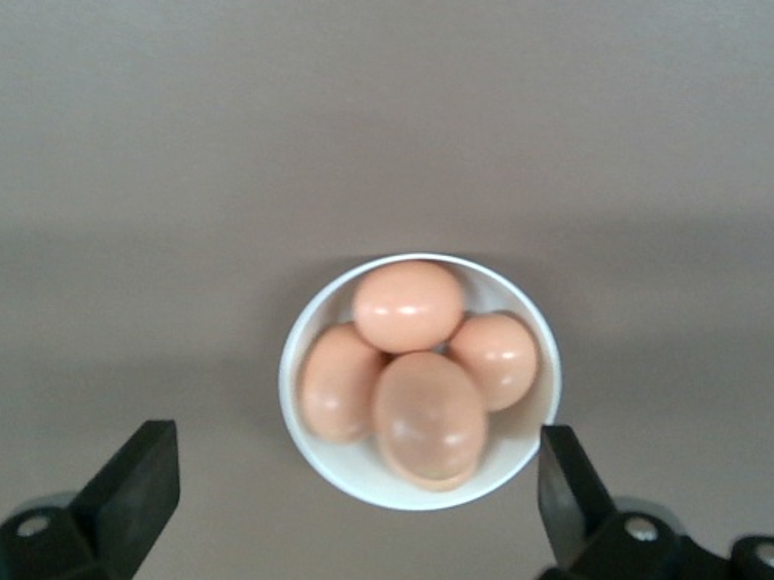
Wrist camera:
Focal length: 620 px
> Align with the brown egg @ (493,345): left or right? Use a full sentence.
For alignment with the brown egg @ (493,345), the direction of travel is right.
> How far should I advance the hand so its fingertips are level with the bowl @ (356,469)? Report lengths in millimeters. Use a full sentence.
Along the gripper's pointing direction, the bowl lies ahead of the fingertips by 107 mm.
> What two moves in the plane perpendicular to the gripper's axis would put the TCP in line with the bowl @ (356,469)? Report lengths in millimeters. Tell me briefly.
Shift 10 mm left and 69 mm down.
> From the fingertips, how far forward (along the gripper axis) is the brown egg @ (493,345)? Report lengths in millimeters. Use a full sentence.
Counting only the direction the gripper points, the brown egg @ (493,345) is ahead of the jaw tips by 100 mm.
